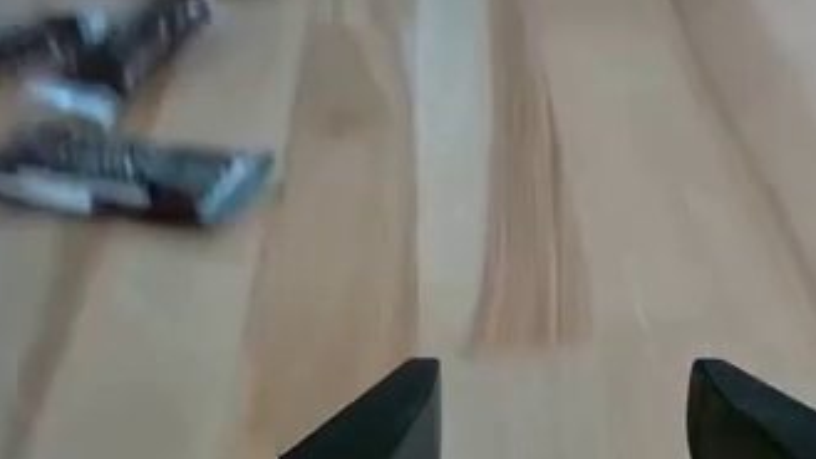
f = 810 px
Relative move from jaws to the dark brown candy bar at (70, 172)? Report lengths in millimeters.
Left by 137 mm, up by 0 mm, forward by 130 mm
